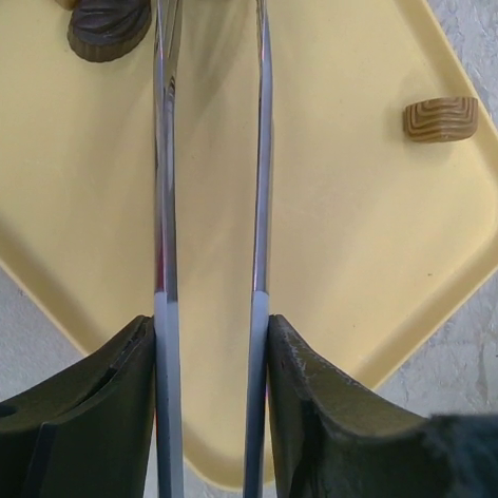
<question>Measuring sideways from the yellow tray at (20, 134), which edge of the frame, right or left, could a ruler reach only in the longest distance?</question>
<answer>Right</answer>
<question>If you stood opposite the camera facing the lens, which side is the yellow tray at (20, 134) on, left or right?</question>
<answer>Right</answer>
